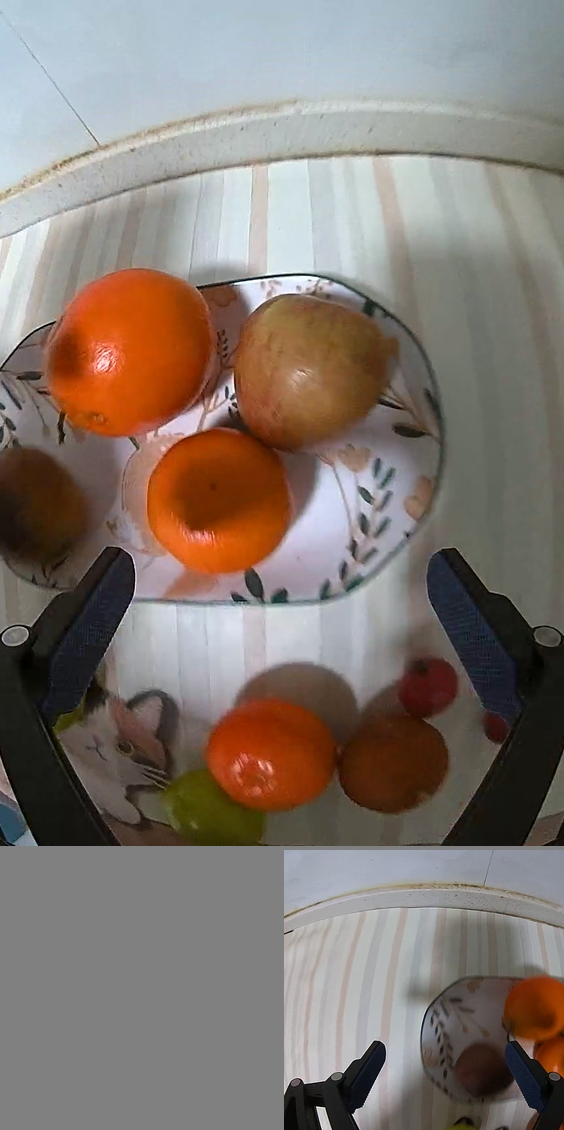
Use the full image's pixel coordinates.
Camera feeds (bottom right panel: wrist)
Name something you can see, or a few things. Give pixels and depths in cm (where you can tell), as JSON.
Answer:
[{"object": "wall ledge", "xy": [416, 897], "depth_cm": 23.6}, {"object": "brown fruit", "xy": [482, 1073]}]

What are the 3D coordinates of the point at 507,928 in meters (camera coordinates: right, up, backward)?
(0.135, 0.103, -0.232)

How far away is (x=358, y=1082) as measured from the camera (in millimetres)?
71

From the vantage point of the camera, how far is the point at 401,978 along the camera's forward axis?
0.767 feet

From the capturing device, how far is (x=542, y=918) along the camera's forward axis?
0.725 ft

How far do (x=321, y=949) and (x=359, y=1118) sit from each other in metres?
0.305

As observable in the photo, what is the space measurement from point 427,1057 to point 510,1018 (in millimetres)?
104

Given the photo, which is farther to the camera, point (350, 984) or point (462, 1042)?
point (350, 984)

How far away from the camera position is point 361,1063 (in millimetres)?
84

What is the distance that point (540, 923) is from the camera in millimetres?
228

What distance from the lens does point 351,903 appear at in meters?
0.249

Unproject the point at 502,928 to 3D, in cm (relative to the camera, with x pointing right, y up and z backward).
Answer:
(12.5, 10.2, -23.3)

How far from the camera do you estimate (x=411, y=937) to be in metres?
0.247

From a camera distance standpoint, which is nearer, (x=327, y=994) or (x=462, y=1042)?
(x=462, y=1042)

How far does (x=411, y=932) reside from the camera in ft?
0.816

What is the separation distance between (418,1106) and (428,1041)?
0.105m

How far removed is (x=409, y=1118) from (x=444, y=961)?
237mm

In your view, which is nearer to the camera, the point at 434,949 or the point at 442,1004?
the point at 442,1004
